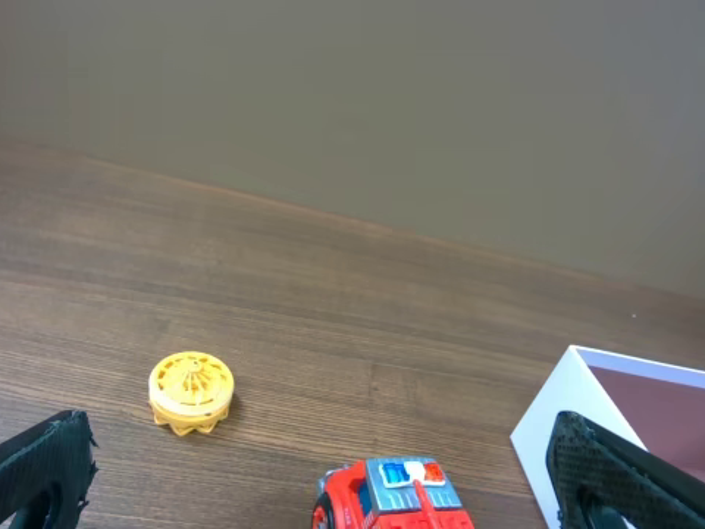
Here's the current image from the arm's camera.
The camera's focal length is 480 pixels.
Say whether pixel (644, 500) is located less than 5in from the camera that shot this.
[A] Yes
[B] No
A
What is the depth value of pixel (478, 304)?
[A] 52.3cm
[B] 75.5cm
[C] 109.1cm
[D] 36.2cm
A
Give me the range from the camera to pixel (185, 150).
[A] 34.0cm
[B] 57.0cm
B
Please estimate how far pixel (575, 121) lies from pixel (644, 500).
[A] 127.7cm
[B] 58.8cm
B
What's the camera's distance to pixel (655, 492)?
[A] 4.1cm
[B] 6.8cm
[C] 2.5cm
B
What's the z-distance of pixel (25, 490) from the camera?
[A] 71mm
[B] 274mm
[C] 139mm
A
